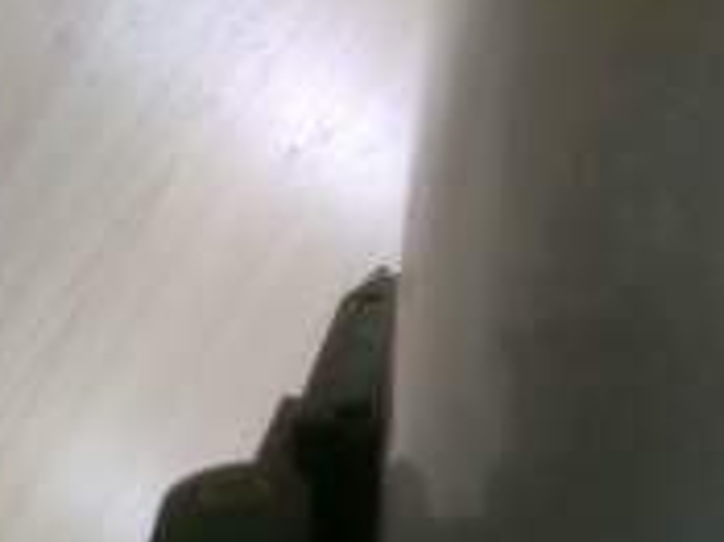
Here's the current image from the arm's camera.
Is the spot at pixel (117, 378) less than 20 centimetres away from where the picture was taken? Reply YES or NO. NO
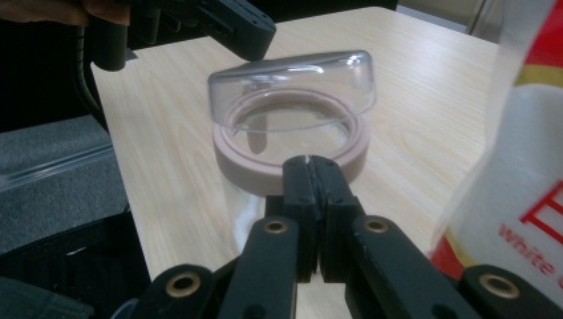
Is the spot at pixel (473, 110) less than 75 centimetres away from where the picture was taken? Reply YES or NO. YES
